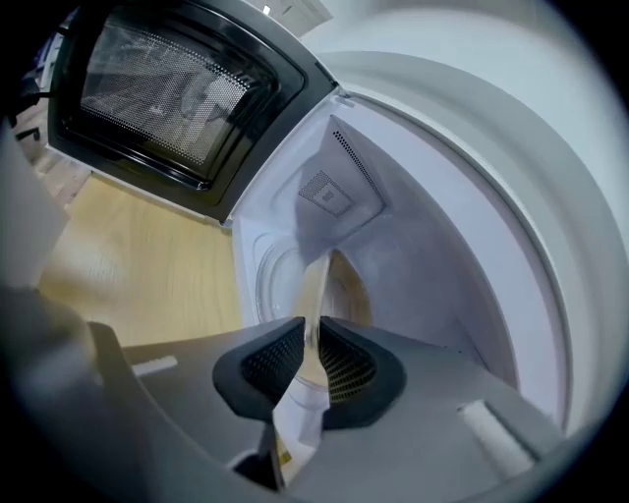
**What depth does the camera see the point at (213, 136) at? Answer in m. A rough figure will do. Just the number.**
0.13

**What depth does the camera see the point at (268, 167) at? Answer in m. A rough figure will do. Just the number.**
0.16

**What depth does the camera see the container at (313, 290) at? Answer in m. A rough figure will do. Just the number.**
0.14

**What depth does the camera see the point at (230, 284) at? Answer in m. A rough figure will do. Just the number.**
0.18

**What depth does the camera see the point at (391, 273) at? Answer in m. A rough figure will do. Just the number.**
0.30

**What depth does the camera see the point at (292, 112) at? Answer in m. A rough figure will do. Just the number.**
0.12

